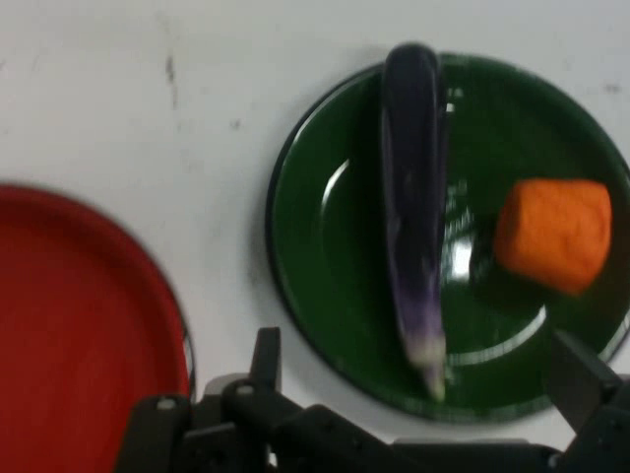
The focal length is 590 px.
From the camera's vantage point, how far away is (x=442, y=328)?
0.337 m

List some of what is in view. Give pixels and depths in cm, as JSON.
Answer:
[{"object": "red plate", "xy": [79, 325], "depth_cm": 34.8}, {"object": "eggplant", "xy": [413, 197], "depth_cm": 33.6}, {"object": "green plate", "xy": [325, 246], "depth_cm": 36.7}]

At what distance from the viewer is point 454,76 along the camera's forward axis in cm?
38.0

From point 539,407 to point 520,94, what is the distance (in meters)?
0.191

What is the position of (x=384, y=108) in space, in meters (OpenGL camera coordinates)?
(0.040, 0.074, -0.348)

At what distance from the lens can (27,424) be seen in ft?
1.098

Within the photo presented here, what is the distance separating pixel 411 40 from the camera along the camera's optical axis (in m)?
0.407

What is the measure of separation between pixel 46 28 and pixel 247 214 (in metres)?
0.186

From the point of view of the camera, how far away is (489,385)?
348 mm

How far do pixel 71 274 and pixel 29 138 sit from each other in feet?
0.317

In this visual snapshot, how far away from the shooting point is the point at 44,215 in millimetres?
347

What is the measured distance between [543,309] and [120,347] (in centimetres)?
25.4

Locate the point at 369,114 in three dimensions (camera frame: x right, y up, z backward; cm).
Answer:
(3.4, 7.7, -37.8)

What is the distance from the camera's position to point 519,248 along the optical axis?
0.335 metres

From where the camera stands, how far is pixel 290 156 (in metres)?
0.360
